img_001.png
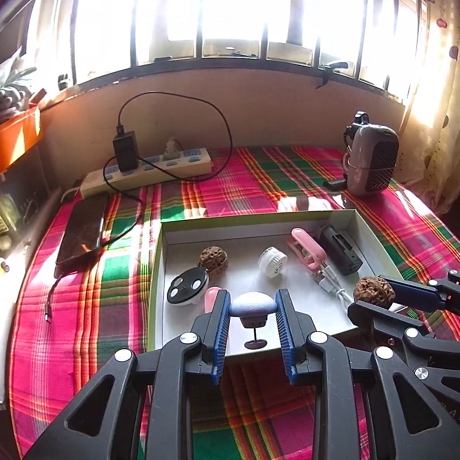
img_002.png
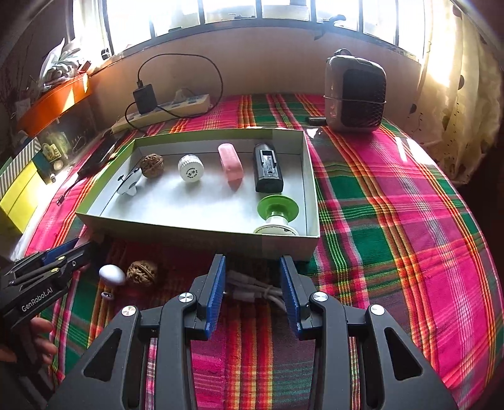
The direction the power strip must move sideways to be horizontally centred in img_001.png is right.
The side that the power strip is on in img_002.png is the left.
